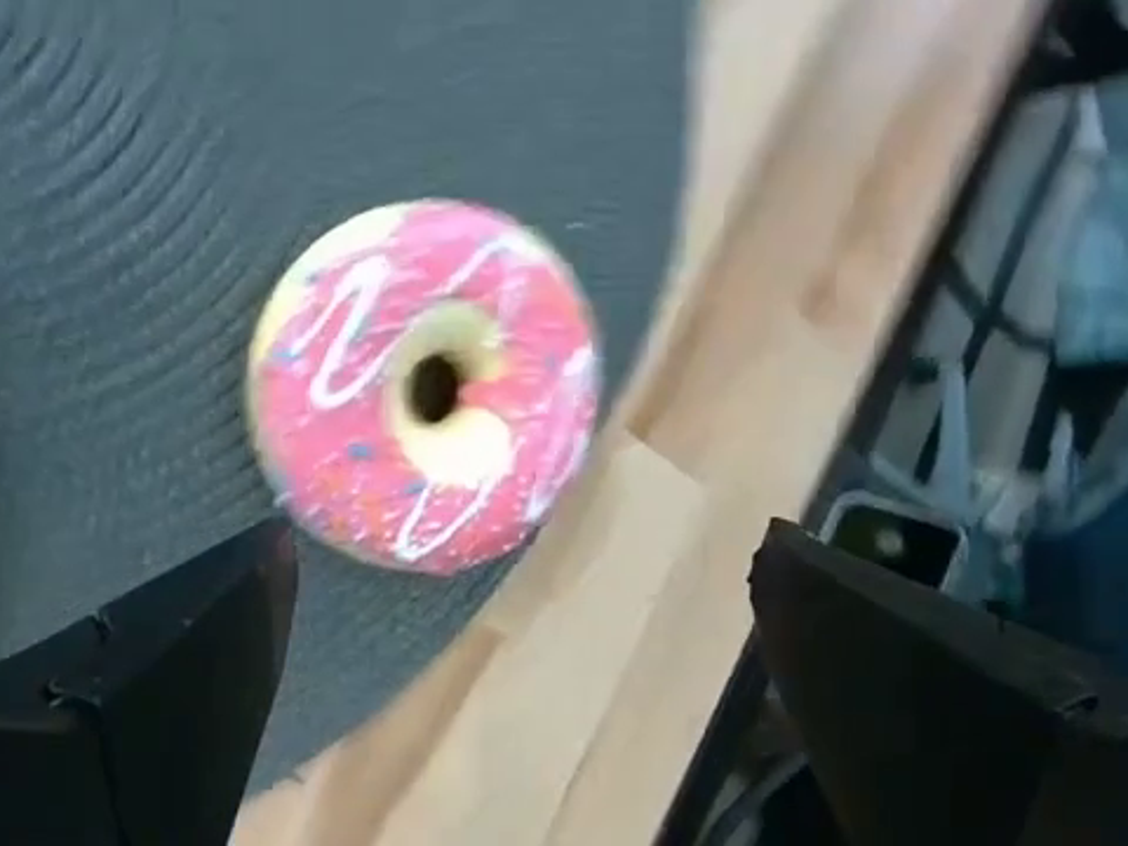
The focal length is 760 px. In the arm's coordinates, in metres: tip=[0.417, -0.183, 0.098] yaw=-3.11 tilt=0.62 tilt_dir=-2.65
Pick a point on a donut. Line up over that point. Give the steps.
Donut: at (424, 384)
Where the gripper would land: (390, 510)
Offset right in the image: about 0.010 m
Offset up in the image: about 0.025 m
Image right, in the arm's axes = (cos(yaw), sin(yaw)) = (cos(-3.11), sin(-3.11)) = (-1.000, -0.032)
Image up, in the arm's axes = (-sin(yaw), cos(yaw)) = (0.032, -1.000)
Move = offset right * image right + offset up * image up = 0.010 * (-1.000, -0.032) + 0.025 * (0.032, -1.000) = (-0.009, -0.025) m
Goal = tip + move = (0.417, -0.183) + (-0.009, -0.025) = (0.408, -0.208) m
Length of the move = sqrt((-0.009)^2 + (-0.025)^2) = 0.027 m
Lined up before moving (within 0.02 m)? 0.027 >= 0.02, so no
